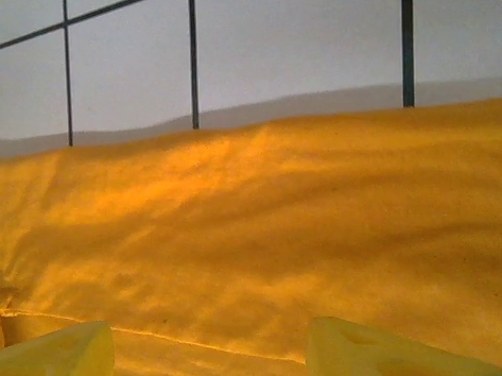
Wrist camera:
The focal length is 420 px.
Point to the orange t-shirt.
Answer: (264, 235)
